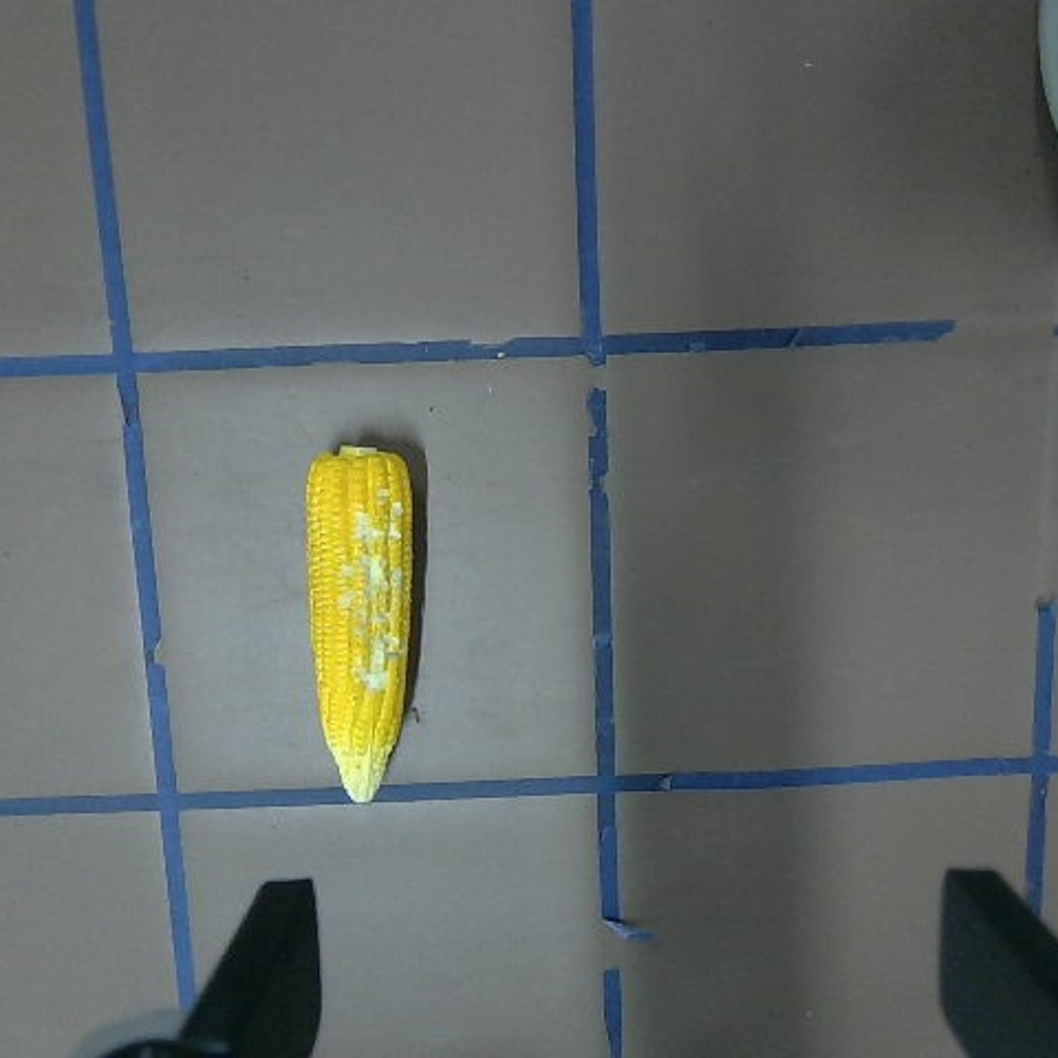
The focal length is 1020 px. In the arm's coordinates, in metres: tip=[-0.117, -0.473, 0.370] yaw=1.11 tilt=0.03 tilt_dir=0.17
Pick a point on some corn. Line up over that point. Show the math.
Corn: pixel (355, 490)
Spot straight below the gripper: (556, 542)
Offset right in the image ≈ -0.095 m
Offset up in the image ≈ 0.033 m
Image right, in the arm's axes = (cos(yaw), sin(yaw)) = (cos(1.11), sin(1.11)) = (0.445, 0.896)
Image up, in the arm's axes = (-sin(yaw), cos(yaw)) = (-0.896, 0.445)
Move = offset right × image right + offset up × image up = -0.095 × (0.445, 0.896) + 0.033 × (-0.896, 0.445) = (-0.072, -0.070) m
Target = tip + move = (-0.117, -0.473) + (-0.072, -0.070) = (-0.189, -0.543) m
Distance to move = √((-0.072)² + (-0.070)²) = 0.100 m
Lined up before the move (within 0.02 m)? 0.100 ≥ 0.02, so no
